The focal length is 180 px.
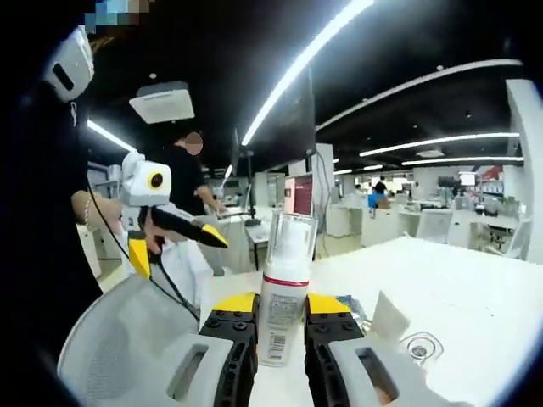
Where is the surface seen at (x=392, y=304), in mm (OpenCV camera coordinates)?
(102, 86, 127)

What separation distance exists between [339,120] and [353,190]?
254.4 cm

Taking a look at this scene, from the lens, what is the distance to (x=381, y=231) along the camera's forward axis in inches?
103.26

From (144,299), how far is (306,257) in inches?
12.55

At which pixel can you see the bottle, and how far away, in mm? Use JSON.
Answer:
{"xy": [285, 292], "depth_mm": 101}

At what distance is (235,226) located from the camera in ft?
6.217

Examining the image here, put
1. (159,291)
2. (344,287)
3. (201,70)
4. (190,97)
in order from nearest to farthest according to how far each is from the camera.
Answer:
1. (159,291)
2. (344,287)
3. (201,70)
4. (190,97)

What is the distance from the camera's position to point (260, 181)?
5473 millimetres

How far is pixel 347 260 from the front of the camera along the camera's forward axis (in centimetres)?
72.9

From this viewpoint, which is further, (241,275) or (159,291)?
(241,275)

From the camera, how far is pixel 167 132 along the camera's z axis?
10.918ft

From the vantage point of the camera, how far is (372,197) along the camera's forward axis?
9.685 ft

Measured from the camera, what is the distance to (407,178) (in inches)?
187.92

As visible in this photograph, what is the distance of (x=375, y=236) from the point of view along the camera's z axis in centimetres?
276.8

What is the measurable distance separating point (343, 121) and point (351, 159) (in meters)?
2.078

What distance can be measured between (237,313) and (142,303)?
28.6cm

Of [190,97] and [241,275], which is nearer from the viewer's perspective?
[241,275]

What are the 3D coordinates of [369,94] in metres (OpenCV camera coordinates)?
(1.553, -2.099, 2.407)
